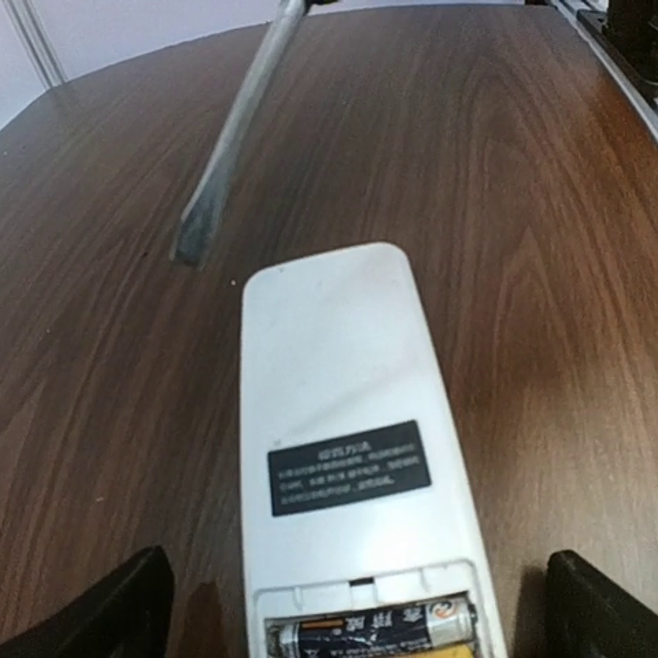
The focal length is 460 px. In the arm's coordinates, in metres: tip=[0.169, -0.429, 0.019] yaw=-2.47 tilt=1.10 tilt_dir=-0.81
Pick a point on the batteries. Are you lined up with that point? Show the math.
Batteries: pixel (376, 635)
Where the gripper would land, going straight down: (357, 581)
Error right in the image: about 0.004 m
Error up in the image: about -0.012 m
Image right, in the arm's axes = (cos(yaw), sin(yaw)) = (cos(-2.47), sin(-2.47)) = (-0.783, -0.622)
Image up, in the arm's axes = (-sin(yaw), cos(yaw)) = (0.622, -0.783)
Move = error right * image right + error up * image up = 0.004 * (-0.783, -0.622) + (-0.012) * (0.622, -0.783) = (-0.011, 0.007) m
Goal = tip + move = (0.169, -0.429) + (-0.011, 0.007) = (0.158, -0.422) m
Distance to move = sqrt((-0.011)^2 + 0.007^2) = 0.013 m
Lined up (within 0.02 m)? 0.013 < 0.02, so yes
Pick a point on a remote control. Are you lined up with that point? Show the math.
Remote control: pixel (342, 398)
Where the gripper would land, going straight down: (357, 581)
Error right in the image: about -0.004 m
Error up in the image: about 0.044 m
Image right, in the arm's axes = (cos(yaw), sin(yaw)) = (cos(-2.47), sin(-2.47)) = (-0.783, -0.622)
Image up, in the arm's axes = (-sin(yaw), cos(yaw)) = (0.622, -0.783)
Move = error right * image right + error up * image up = -0.004 * (-0.783, -0.622) + 0.044 * (0.622, -0.783) = (0.030, -0.032) m
Goal = tip + move = (0.169, -0.429) + (0.030, -0.032) = (0.199, -0.461) m
Distance to move = sqrt(0.030^2 + (-0.032)^2) = 0.044 m
Lined up (within 0.02 m)? 0.044 >= 0.02, so no
